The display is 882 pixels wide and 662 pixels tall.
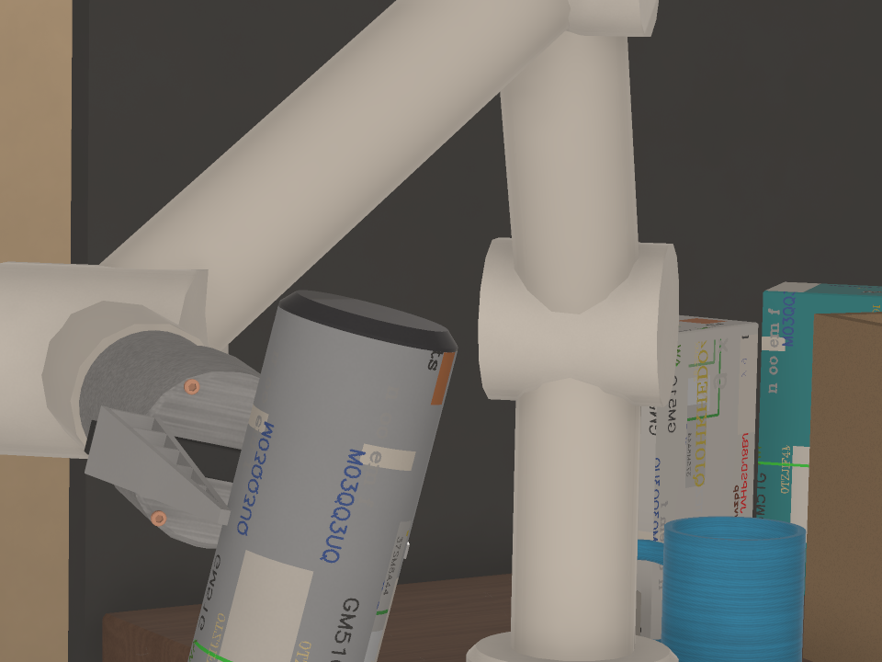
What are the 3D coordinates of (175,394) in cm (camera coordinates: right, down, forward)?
(-8.4, 2.0, 97.6)

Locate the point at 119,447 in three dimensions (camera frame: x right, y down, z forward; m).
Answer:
(-0.098, 0.035, 0.946)

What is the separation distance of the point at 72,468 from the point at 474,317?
9.67 inches

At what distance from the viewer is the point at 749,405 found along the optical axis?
5.160 ft

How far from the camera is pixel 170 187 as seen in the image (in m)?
1.60

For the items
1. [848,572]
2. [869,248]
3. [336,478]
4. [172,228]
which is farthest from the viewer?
[869,248]

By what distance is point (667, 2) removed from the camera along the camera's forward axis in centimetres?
175.4

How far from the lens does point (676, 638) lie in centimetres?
141.6

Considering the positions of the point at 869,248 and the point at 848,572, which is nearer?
the point at 848,572

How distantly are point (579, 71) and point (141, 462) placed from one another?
384 millimetres

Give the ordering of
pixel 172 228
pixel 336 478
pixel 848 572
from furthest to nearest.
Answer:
pixel 848 572 → pixel 172 228 → pixel 336 478

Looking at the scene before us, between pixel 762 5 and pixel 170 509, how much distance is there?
0.89 meters

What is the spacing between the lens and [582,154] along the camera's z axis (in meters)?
1.28

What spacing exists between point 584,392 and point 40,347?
305 mm

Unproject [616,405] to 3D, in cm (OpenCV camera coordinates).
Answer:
(7.6, 3.2, 133.8)

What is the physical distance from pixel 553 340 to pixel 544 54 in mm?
136

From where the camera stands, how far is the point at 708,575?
1.40 metres

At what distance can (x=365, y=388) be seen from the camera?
0.87m

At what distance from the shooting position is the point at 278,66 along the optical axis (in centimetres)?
162.6

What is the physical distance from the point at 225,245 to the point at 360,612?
288 mm

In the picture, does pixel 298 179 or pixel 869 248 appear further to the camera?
pixel 869 248

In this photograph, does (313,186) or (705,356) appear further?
(705,356)

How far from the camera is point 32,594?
402.5 centimetres
